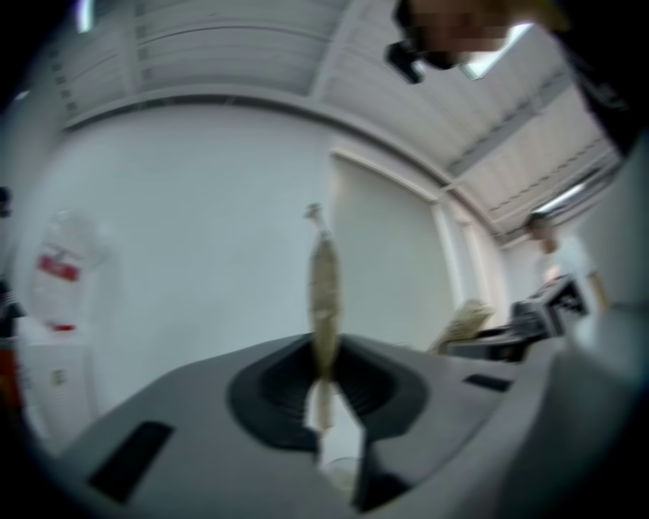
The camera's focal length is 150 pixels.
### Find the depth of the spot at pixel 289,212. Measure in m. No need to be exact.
0.7

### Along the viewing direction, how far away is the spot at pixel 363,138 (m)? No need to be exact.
1.3

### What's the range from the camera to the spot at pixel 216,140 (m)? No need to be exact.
0.7

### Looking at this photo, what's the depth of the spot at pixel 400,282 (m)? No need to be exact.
1.1

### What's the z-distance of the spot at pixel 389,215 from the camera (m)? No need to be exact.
1.3

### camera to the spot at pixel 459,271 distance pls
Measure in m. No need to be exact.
1.4

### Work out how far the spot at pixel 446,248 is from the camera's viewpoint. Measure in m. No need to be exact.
1.5

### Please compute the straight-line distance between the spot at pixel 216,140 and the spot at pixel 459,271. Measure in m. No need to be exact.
2.5

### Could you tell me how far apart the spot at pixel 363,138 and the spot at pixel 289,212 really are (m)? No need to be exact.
1.3

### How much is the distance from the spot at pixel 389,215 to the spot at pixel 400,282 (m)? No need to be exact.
0.6

